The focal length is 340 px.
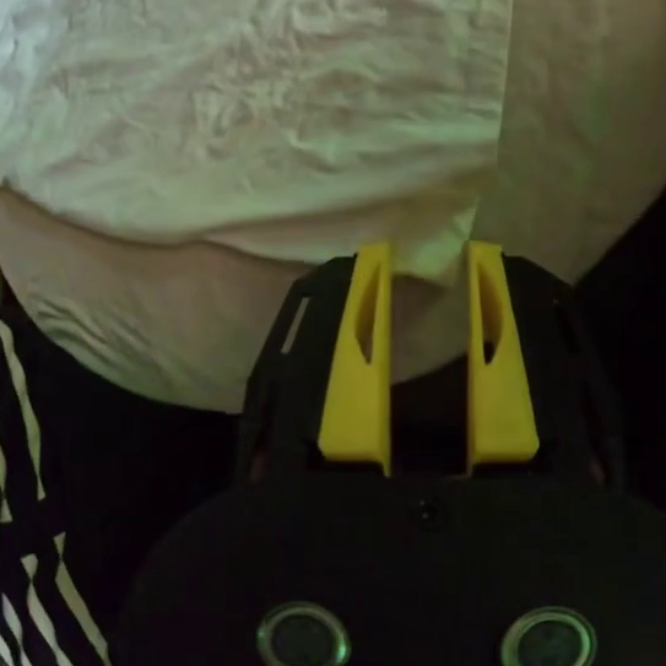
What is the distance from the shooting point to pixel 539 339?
2.92 inches

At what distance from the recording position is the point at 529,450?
0.191 feet

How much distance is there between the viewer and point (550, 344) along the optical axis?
72 millimetres

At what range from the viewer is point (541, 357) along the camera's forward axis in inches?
2.79

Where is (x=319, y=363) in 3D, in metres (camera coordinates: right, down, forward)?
(-0.003, 0.007, 0.084)

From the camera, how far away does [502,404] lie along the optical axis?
2.60 inches

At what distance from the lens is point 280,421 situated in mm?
76

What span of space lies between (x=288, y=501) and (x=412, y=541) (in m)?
0.02

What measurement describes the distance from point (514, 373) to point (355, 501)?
4.4 cm

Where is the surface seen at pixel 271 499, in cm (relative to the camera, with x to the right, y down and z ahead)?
(-1.2, 2.9, 5.8)

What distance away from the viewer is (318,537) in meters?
0.05

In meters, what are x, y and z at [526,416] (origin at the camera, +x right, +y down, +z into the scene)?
(0.038, 0.019, 0.063)

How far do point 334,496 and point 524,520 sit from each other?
3.1cm

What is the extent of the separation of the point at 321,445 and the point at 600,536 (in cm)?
5.3

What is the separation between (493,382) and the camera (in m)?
0.07

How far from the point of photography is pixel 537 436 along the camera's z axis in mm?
60
